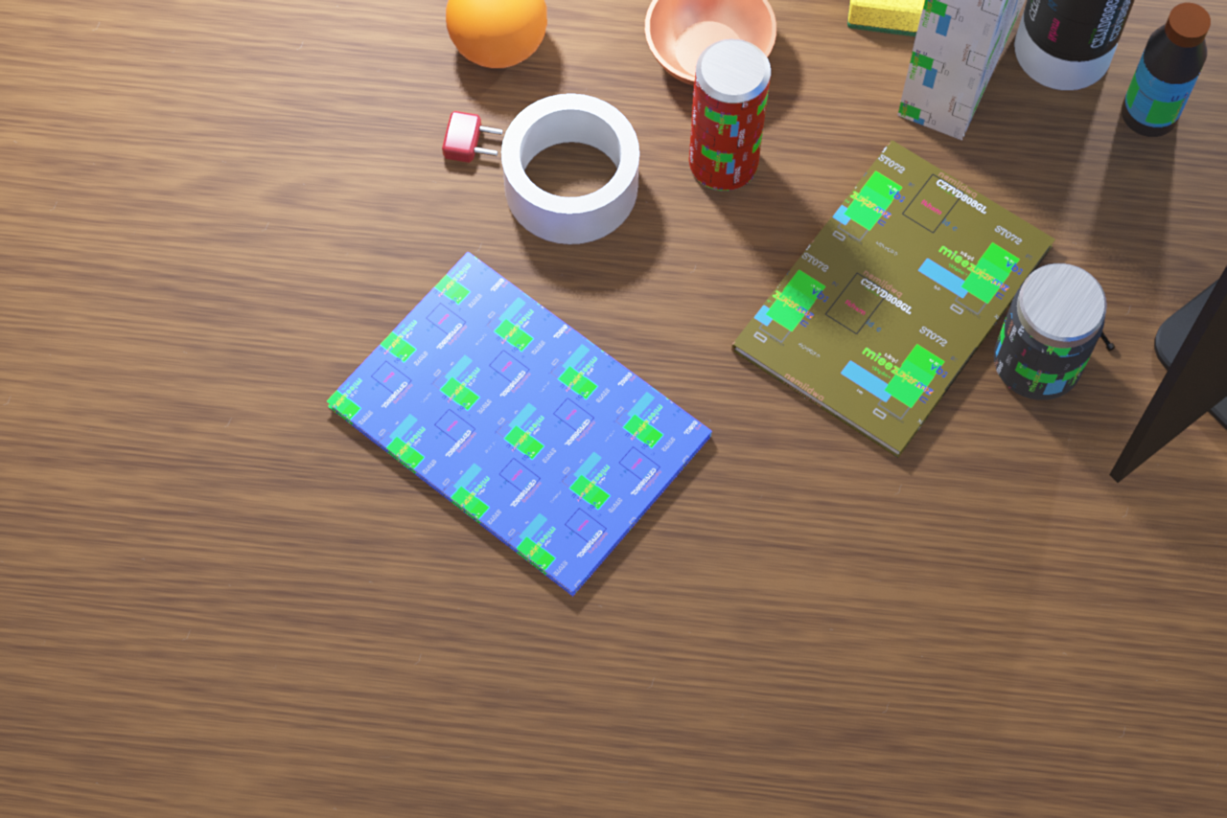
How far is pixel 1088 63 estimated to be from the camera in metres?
1.681

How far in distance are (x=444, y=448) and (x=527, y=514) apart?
0.078 meters

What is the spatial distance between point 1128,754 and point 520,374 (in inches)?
19.72

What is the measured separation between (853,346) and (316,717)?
0.467 m

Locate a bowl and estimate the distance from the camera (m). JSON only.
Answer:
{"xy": [703, 27], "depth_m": 1.730}

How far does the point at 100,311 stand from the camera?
5.351 ft

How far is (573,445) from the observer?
157.9 cm

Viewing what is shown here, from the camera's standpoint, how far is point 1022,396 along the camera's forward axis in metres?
1.601

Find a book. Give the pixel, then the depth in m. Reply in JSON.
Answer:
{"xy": [893, 297], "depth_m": 1.627}

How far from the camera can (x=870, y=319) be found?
162.0 cm

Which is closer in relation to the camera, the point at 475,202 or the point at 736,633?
the point at 736,633

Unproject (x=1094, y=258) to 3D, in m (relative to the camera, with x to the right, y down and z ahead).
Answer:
(0.359, -0.113, 1.654)

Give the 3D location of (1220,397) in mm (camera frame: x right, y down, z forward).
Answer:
(403, -7, 1468)

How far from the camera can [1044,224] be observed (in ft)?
5.464

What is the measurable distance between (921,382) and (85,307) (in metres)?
0.615

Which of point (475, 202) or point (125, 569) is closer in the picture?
point (125, 569)

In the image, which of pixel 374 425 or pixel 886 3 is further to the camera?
pixel 886 3

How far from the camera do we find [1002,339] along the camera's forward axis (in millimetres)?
1580

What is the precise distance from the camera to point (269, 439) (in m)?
1.591
